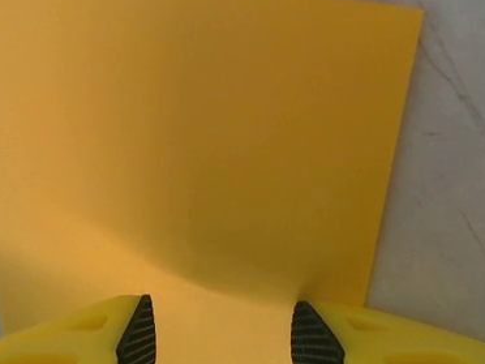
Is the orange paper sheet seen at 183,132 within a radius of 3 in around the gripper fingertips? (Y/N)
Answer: Y
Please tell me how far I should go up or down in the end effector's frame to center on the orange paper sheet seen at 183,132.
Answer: up: 1.3 in
